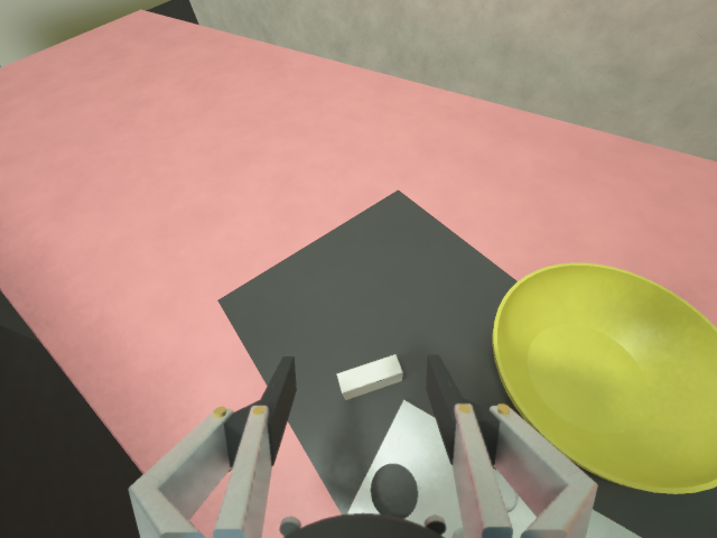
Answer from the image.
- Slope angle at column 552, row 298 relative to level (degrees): 43
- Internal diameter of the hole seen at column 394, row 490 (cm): 3.4
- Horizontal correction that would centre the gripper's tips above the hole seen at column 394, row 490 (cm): 5.2
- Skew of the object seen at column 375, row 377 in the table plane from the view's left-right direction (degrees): 17
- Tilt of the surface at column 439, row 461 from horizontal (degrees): 0
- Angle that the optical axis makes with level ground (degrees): 55
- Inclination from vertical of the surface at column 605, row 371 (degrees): 90
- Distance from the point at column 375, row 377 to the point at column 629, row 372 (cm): 20.8
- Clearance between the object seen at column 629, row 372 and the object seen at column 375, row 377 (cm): 7.0
